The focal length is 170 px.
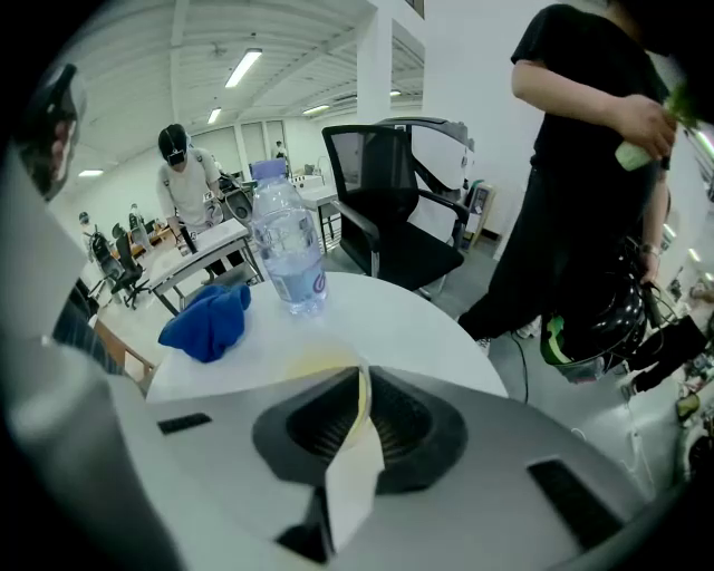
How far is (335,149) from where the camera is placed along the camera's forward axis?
607 mm

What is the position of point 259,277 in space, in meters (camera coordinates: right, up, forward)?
(-0.782, 0.043, 1.131)

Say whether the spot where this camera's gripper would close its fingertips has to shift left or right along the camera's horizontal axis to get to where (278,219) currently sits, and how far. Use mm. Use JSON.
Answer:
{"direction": "left", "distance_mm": 75}

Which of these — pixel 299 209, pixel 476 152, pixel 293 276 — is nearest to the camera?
pixel 299 209

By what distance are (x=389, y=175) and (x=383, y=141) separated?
0.192 metres

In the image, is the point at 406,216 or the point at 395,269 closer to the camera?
the point at 395,269

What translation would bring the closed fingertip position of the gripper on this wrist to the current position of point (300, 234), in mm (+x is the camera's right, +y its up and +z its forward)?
(-58, 102, 54)

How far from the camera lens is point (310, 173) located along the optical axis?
4124mm

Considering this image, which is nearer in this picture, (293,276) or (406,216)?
(293,276)

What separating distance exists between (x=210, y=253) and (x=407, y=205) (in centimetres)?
119.8

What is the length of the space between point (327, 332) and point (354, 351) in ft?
0.149

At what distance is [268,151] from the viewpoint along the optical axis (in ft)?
12.928

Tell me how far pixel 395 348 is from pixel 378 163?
85.8cm

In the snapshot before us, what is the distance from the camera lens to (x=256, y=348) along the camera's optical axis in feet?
0.637

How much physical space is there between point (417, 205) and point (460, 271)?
75.9 cm

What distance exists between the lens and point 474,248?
1.629 metres

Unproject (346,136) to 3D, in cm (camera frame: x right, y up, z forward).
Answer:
(-8.1, 66.5, 61.6)

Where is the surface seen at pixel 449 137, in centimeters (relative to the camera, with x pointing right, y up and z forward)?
(45.7, 78.5, 67.7)

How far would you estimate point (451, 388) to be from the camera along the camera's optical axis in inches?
2.70

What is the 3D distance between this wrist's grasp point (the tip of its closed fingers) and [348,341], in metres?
0.103

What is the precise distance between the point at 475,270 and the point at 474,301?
0.405 meters

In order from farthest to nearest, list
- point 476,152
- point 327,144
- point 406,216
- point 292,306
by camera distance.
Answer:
point 476,152, point 406,216, point 327,144, point 292,306

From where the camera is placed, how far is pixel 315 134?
3924 mm

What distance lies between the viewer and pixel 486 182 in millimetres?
1505

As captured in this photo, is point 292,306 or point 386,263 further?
point 386,263

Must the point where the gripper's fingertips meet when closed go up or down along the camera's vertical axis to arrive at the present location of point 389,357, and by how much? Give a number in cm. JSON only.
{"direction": "down", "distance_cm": 3.6}

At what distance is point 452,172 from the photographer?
81.3 cm
